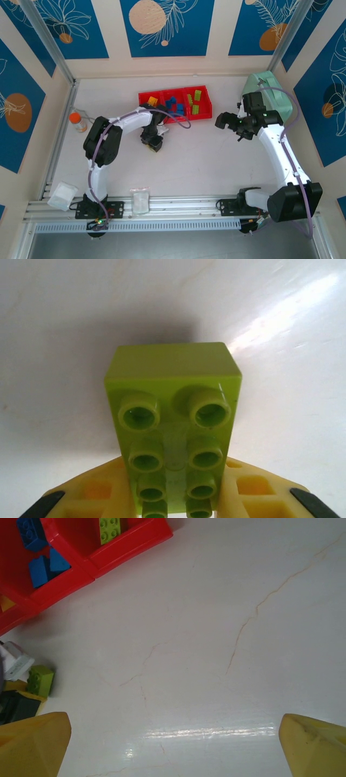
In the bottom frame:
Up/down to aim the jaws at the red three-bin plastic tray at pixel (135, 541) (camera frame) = up
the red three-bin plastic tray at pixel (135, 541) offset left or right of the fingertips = left: 0.046 m
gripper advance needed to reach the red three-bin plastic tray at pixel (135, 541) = 0.206 m
